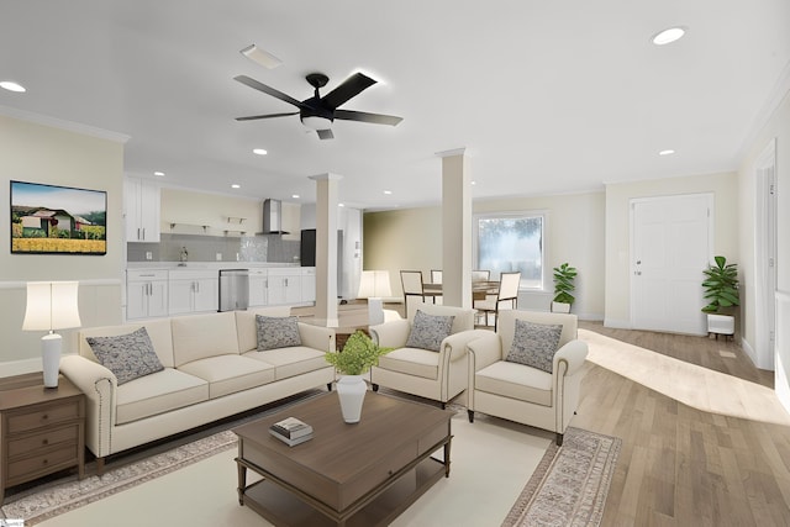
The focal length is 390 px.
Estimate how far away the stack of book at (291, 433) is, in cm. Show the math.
Edges: (269, 432), (313, 432)
Physical span ~ 21.8 cm
Span in pixels = 313 - 269 = 44 px
Distance from the camera = focal length * physical span / span in pixels = 390 * 21.8 / 44 = 193.2 cm
